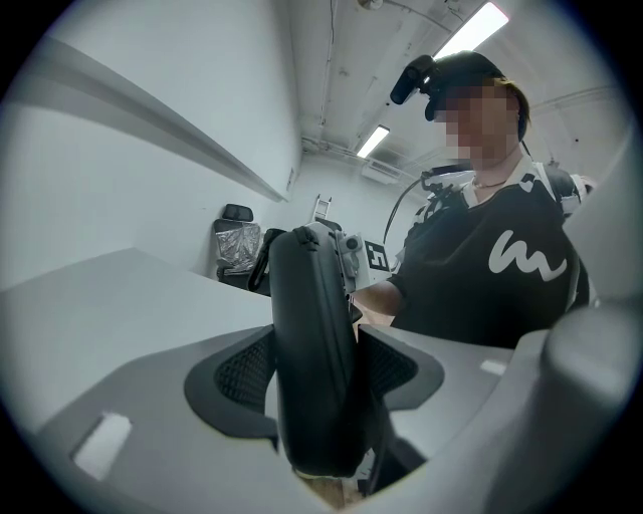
**I want the depth gap: how far behind the case @ (312, 331) is the point at (222, 243) (meters)?**
By about 1.14m.

**Given 1m, is the point at (390, 144) nearer the camera than that?**
No.

**At what distance from the camera does the point at (340, 342) appear (meters)?**
Somewhere near 0.09m.

**How far back from the lens is the point at (297, 351) (meters)?**
Somewhere near 0.09m.

**What's the camera depth reading for the point at (323, 210) (meters)?**
Roughly 3.77m.

**Give me the range from the camera to the point at (405, 155). Use meters.**
The camera is 2.44m from the point at (405, 155).

**What's the camera depth reading for the point at (406, 125) (meters)?**
About 1.68m.

